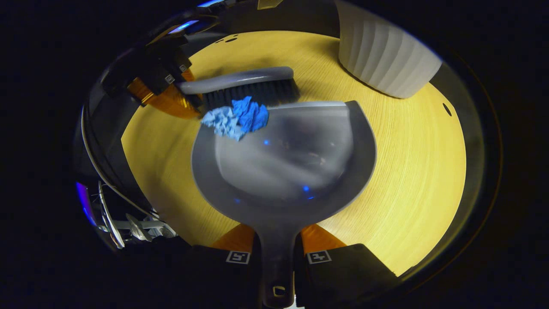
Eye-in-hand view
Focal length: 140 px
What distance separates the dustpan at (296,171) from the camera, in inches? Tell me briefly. The depth of the dustpan at (296,171) is 6.1 inches.
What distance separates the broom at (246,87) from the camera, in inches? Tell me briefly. The depth of the broom at (246,87) is 5.7 inches.
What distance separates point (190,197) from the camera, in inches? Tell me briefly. The depth of point (190,197) is 7.0 inches.
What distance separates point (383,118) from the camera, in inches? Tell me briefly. The depth of point (383,118) is 5.9 inches.
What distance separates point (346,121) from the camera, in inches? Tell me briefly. The depth of point (346,121) is 6.1 inches.
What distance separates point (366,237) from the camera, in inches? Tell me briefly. The depth of point (366,237) is 4.5 inches.
